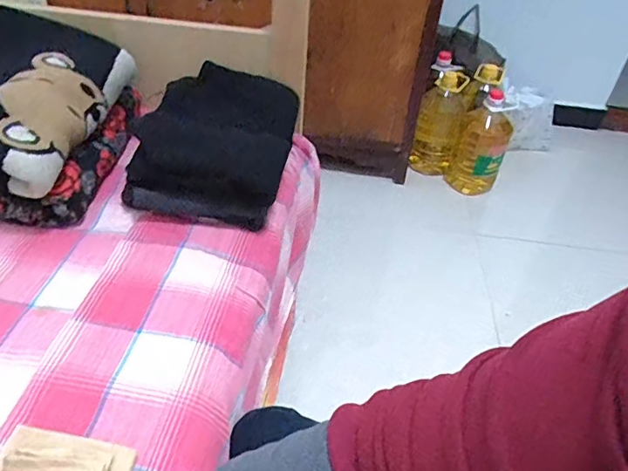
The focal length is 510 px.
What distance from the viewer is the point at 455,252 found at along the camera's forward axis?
1.54 meters

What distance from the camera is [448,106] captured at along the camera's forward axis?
1.72 meters

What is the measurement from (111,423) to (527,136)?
1.68 m

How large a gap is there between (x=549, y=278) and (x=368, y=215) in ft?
1.83

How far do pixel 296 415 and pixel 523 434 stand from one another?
16.62 inches

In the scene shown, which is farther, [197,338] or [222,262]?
[222,262]

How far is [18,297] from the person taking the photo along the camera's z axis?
606mm

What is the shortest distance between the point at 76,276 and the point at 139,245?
89mm

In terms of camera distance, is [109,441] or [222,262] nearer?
[109,441]

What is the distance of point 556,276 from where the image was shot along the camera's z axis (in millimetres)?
1471

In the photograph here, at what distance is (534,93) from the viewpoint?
1881mm

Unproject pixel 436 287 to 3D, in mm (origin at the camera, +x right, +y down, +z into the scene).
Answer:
(373, 158, 1552)

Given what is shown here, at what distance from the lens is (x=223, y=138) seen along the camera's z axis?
0.74m

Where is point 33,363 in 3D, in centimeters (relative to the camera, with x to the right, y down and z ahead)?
(-29.0, 13.2, 52.7)

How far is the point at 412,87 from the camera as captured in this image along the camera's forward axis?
1633mm

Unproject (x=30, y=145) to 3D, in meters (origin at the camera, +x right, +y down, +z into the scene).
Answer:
(-0.354, -0.113, 0.636)

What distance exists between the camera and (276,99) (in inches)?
33.05

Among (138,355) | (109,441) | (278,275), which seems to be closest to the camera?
(109,441)

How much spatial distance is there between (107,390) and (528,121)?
1.66m

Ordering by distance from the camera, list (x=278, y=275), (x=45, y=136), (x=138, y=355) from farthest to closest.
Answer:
(x=278, y=275)
(x=45, y=136)
(x=138, y=355)

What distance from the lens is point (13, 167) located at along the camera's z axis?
2.022ft

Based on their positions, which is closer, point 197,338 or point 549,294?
point 197,338

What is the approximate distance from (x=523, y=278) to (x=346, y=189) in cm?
58.7
